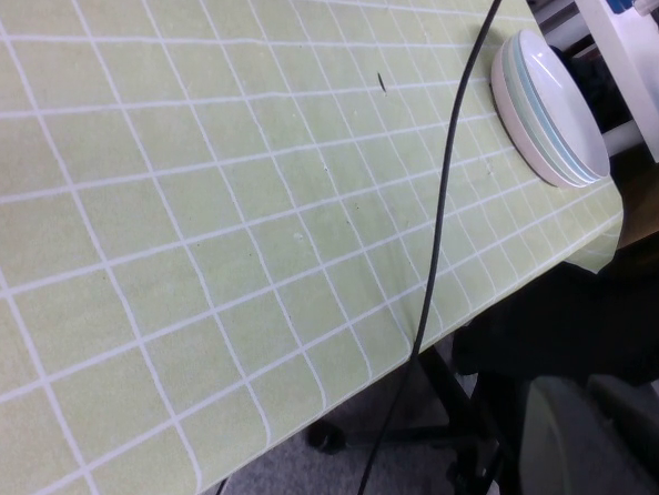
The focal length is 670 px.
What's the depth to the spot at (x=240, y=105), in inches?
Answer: 17.9 in
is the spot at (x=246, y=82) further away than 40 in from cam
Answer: no
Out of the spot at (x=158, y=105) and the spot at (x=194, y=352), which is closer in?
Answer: the spot at (x=194, y=352)
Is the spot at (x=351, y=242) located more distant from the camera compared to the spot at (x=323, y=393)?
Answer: yes
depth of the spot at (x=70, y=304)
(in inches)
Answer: 12.0 in
